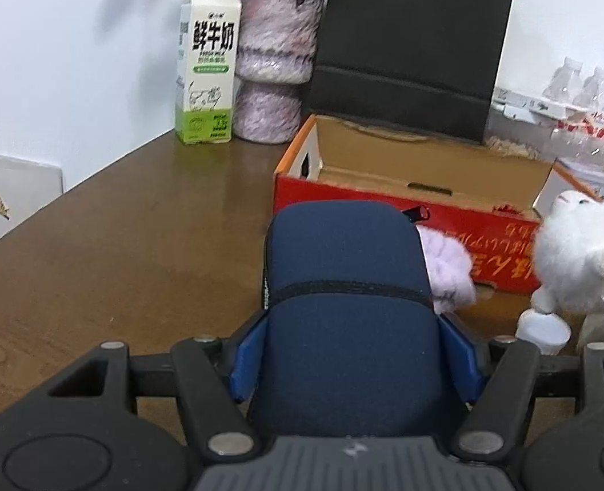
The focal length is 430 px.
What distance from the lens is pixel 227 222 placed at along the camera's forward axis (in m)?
0.394

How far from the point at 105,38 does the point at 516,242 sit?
0.788 m

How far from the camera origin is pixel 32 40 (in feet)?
2.359

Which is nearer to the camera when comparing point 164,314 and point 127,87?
point 164,314

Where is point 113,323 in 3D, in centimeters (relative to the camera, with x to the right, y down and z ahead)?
(-12.3, 5.1, 25.4)

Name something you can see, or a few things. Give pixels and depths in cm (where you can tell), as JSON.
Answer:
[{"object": "navy pouch", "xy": [345, 291], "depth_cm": 14.1}, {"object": "red box", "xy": [405, 205]}]

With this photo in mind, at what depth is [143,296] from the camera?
0.283m

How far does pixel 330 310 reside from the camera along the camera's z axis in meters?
0.134

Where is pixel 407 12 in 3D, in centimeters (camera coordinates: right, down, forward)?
(13.6, -31.5, 50.2)

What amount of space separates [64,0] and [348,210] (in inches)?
33.80

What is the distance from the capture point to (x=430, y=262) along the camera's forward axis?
0.919 feet

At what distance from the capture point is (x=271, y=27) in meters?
0.529

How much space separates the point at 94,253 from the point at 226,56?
1.159ft

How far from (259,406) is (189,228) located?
276mm

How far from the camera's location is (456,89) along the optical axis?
53.3cm

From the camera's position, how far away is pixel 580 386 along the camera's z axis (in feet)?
0.239

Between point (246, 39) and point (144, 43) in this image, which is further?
point (144, 43)

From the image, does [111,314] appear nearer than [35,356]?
No
